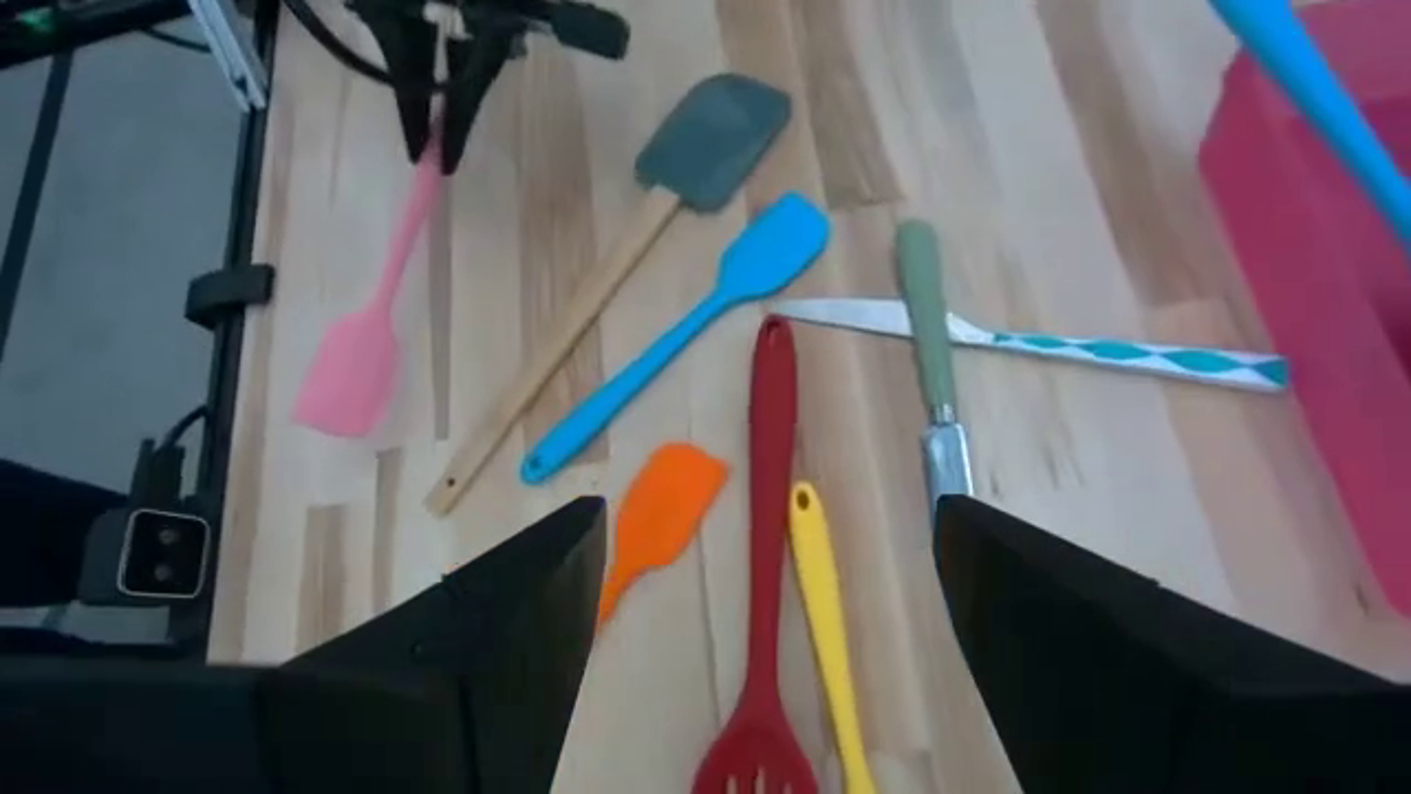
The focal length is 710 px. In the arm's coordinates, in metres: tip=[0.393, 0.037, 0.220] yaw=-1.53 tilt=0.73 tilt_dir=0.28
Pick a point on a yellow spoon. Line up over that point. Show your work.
Yellow spoon: pixel (836, 629)
Going straight down, the gripper lands at: (832, 611)
Offset right in the image ~ 0.001 m
Offset up in the image ~ -0.008 m
Image right, in the arm's axes = (cos(yaw), sin(yaw)) = (cos(-1.53), sin(-1.53)) = (0.041, -0.999)
Image up, in the arm's axes = (-sin(yaw), cos(yaw)) = (0.999, 0.041)
Move = offset right * image right + offset up * image up = 0.001 * (0.041, -0.999) + (-0.008) * (0.999, 0.041) = (-0.008, -0.001) m
New position = tip + move = (0.393, 0.037) + (-0.008, -0.001) = (0.385, 0.036) m
Length of the move = sqrt((-0.008)**2 + (-0.001)**2) = 0.008 m
Lined up before the move (within 0.02 m)? 0.008 < 0.02, so yes
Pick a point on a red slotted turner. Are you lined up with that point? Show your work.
Red slotted turner: pixel (755, 554)
Going straight down, the gripper lands at: (832, 611)
Offset right in the image ~ -0.033 m
Offset up in the image ~ 0.024 m
Image right, in the arm's axes = (cos(yaw), sin(yaw)) = (cos(-1.53), sin(-1.53)) = (0.041, -0.999)
Image up, in the arm's axes = (-sin(yaw), cos(yaw)) = (0.999, 0.041)
Move = offset right * image right + offset up * image up = -0.033 * (0.041, -0.999) + 0.024 * (0.999, 0.041) = (0.023, 0.034) m
New position = tip + move = (0.393, 0.037) + (0.023, 0.034) = (0.416, 0.071) m
Length of the move = sqrt(0.023**2 + 0.034**2) = 0.041 m
Lined up (within 0.02 m)? 0.041 >= 0.02, so no
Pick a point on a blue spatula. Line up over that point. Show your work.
Blue spatula: pixel (673, 331)
Going straight down, the gripper lands at: (832, 611)
Offset right in the image ~ -0.074 m
Offset up in the image ~ 0.140 m
Image right, in the arm's axes = (cos(yaw), sin(yaw)) = (cos(-1.53), sin(-1.53)) = (0.041, -0.999)
Image up, in the arm's axes = (-sin(yaw), cos(yaw)) = (0.999, 0.041)
Move = offset right * image right + offset up * image up = -0.074 * (0.041, -0.999) + 0.140 * (0.999, 0.041) = (0.137, 0.080) m
New position = tip + move = (0.393, 0.037) + (0.137, 0.080) = (0.530, 0.117) m
Length of the move = sqrt(0.137**2 + 0.080**2) = 0.159 m
Lined up before the move (within 0.02 m)? 0.159 >= 0.02, so no
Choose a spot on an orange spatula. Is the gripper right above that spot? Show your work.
Orange spatula: pixel (651, 519)
Going straight down, the gripper lands at: (832, 611)
Offset right in the image ~ -0.085 m
Offset up in the image ~ 0.045 m
Image right, in the arm's axes = (cos(yaw), sin(yaw)) = (cos(-1.53), sin(-1.53)) = (0.041, -0.999)
Image up, in the arm's axes = (-sin(yaw), cos(yaw)) = (0.999, 0.041)
Move = offset right * image right + offset up * image up = -0.085 * (0.041, -0.999) + 0.045 * (0.999, 0.041) = (0.041, 0.087) m
New position = tip + move = (0.393, 0.037) + (0.041, 0.087) = (0.434, 0.124) m
Length of the move = sqrt(0.041**2 + 0.087**2) = 0.096 m
Lined up (within 0.02 m)? 0.096 >= 0.02, so no
